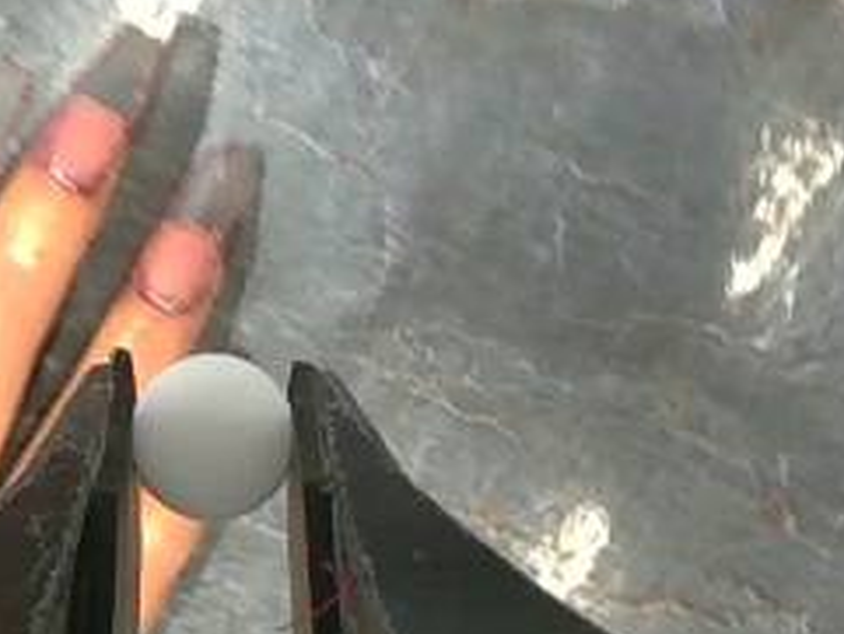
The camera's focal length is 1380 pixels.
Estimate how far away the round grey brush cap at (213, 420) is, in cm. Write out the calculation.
Physical size: about 1.7 cm
Edge pixels: (213, 355), (213, 520)
Size in the image = 520 - 355 = 165 px
Distance = focal length * physical size / size in the image = 1380 * 1.7 / 165 = 14.2 cm
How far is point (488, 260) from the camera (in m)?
0.192
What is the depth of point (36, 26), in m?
0.205
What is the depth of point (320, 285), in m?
0.200
